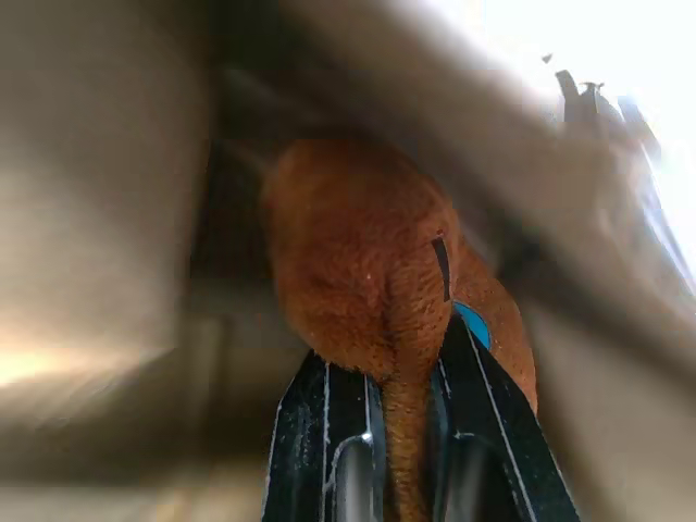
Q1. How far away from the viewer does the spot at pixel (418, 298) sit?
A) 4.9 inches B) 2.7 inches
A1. B) 2.7 inches

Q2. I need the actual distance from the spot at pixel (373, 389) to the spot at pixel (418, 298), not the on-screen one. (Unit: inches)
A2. 0.6 inches.

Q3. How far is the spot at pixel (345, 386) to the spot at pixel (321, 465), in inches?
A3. 0.6 inches.

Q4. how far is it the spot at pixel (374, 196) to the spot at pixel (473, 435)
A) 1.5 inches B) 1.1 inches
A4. A) 1.5 inches

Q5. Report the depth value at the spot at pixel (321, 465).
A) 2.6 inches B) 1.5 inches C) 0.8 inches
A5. A) 2.6 inches

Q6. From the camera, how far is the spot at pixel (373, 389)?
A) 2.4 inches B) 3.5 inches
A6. A) 2.4 inches

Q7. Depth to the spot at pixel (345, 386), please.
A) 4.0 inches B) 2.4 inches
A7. B) 2.4 inches

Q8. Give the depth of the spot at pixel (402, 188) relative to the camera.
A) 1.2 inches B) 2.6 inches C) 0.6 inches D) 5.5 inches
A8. B) 2.6 inches

